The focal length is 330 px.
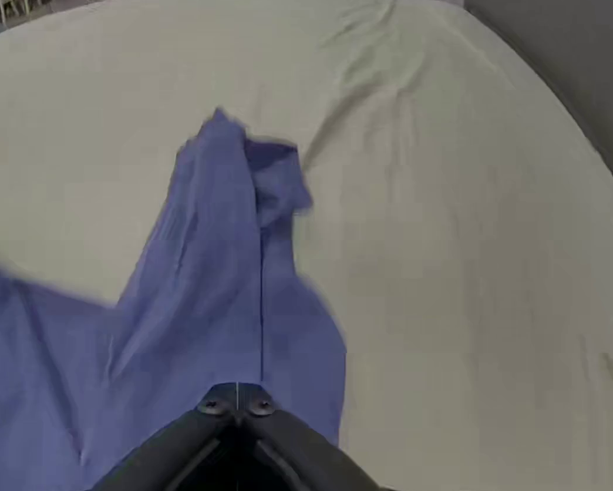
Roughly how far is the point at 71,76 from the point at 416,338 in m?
0.717

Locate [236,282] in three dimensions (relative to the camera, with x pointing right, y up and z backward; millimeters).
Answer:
(-56, -31, -267)

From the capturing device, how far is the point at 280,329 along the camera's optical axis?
25.5 centimetres

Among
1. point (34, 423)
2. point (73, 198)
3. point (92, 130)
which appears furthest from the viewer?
point (92, 130)

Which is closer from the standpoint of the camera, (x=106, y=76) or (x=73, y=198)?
(x=73, y=198)

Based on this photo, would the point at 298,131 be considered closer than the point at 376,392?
No

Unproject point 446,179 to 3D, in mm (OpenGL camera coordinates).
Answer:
(166, 75, -370)

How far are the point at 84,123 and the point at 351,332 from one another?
0.457 meters

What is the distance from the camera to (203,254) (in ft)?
0.889

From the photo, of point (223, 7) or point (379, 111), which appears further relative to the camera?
point (223, 7)

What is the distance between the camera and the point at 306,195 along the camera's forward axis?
0.335 metres

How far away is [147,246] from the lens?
28.4 centimetres

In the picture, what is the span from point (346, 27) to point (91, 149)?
1.886 feet

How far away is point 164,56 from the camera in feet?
1.694

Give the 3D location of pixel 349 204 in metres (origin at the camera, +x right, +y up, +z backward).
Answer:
(0.043, 0.041, -0.335)

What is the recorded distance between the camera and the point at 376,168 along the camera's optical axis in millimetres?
368

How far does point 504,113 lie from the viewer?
475 mm

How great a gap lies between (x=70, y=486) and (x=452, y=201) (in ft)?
1.427

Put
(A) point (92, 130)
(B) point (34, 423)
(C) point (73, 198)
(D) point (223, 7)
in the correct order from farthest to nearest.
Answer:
(D) point (223, 7)
(A) point (92, 130)
(C) point (73, 198)
(B) point (34, 423)

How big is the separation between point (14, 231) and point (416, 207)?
0.451m

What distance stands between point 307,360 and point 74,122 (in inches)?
18.41

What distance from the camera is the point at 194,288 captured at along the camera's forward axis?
0.838ft

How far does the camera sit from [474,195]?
1.179 ft
